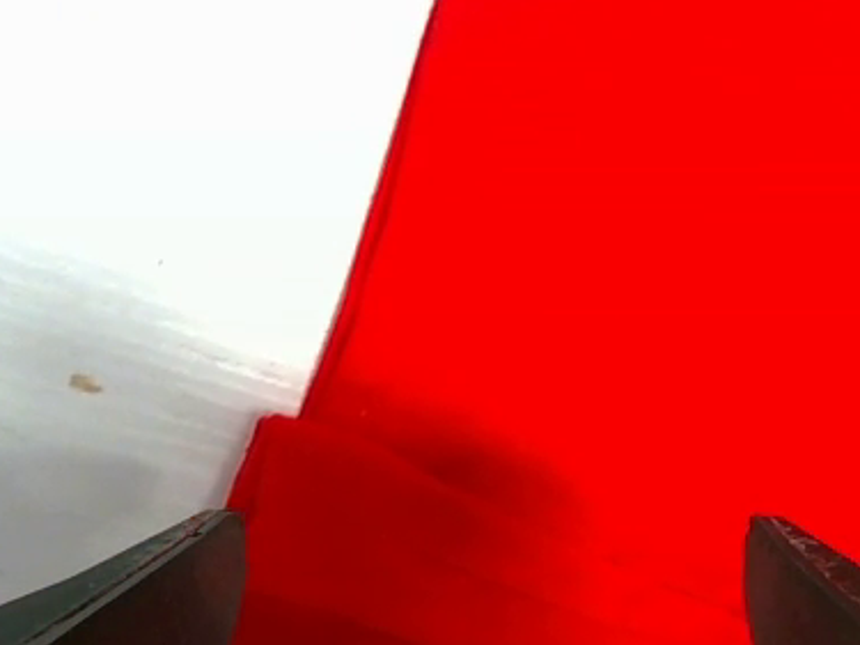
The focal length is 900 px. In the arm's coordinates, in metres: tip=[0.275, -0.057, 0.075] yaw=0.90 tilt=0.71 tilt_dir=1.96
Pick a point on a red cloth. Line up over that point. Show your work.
Red cloth: at (826, 200)
Going straight down, the gripper lands at: (390, 431)
Gap right in the picture: about 0.115 m
Gap up in the picture: about 0.051 m
Picture right, in the arm's axes = (cos(yaw), sin(yaw)) = (cos(0.90), sin(0.90)) = (0.622, 0.783)
Picture up, in the arm's axes = (-sin(yaw), cos(yaw)) = (-0.783, 0.622)
Move = gap right * picture right + gap up * picture up = 0.115 * (0.622, 0.783) + 0.051 * (-0.783, 0.622) = (0.032, 0.122) m
Goal = tip + move = (0.275, -0.057) + (0.032, 0.122) = (0.307, 0.065) m
Distance to move = sqrt(0.032^2 + 0.122^2) = 0.126 m
Lined up before moving (within 0.02 m)? 0.126 >= 0.02, so no
